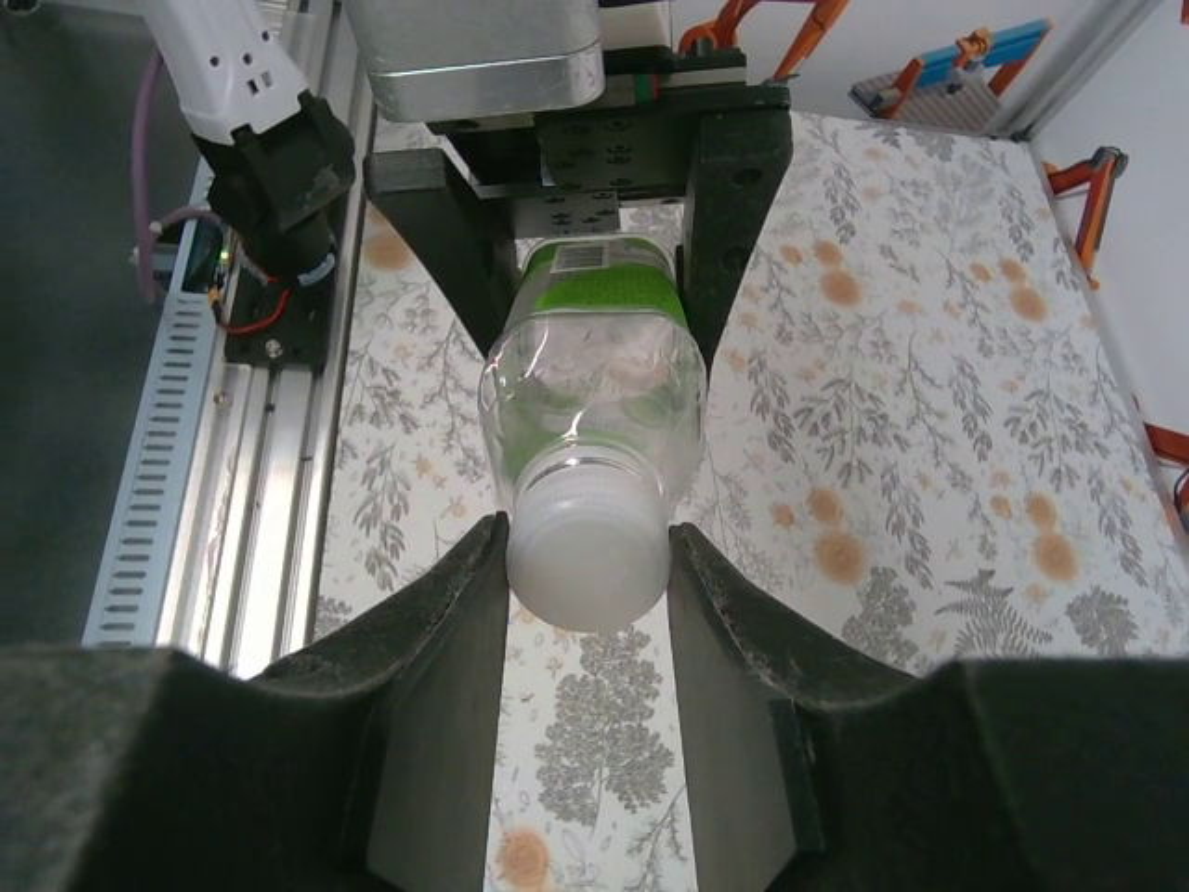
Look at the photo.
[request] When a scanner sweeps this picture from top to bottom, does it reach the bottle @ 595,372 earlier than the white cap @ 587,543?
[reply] yes
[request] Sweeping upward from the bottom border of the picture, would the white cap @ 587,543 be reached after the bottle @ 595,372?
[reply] no
